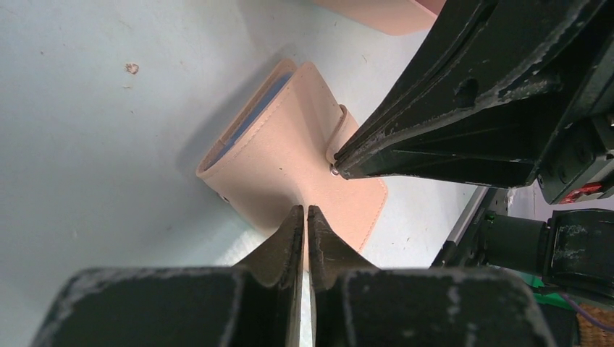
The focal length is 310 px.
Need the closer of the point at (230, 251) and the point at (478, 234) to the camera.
The point at (230, 251).
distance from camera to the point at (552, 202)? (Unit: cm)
About 11.6 centimeters.
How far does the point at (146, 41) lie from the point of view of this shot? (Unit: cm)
About 11.4 centimeters.
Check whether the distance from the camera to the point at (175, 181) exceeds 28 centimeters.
No.
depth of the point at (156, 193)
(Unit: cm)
About 12.0 centimeters.
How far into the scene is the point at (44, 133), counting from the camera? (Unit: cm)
About 9.6 centimeters.
